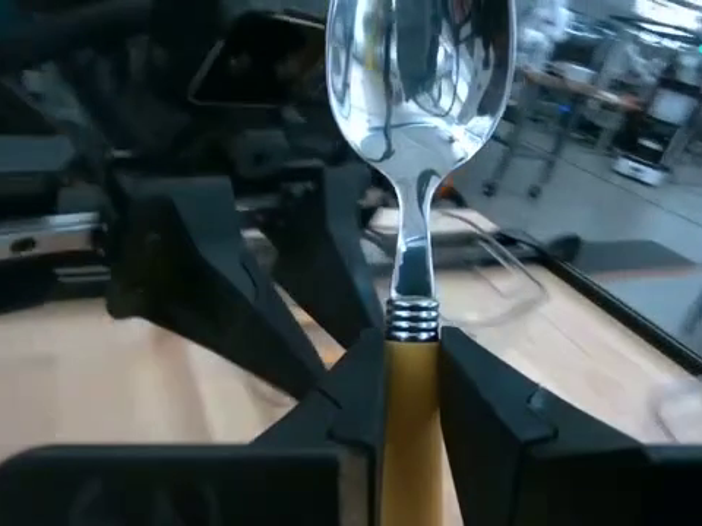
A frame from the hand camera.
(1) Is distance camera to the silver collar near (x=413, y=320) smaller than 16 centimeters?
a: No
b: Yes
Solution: b
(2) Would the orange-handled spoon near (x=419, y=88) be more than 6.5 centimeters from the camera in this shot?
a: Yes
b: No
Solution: a
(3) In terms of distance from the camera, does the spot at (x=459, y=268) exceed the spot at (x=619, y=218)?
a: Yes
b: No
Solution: b
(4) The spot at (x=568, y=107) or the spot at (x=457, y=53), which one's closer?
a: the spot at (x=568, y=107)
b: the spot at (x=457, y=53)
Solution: b
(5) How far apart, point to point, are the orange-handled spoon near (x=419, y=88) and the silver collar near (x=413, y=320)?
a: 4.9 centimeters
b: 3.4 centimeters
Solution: a
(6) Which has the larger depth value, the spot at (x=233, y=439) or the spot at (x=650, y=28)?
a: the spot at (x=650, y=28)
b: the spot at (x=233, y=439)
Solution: a
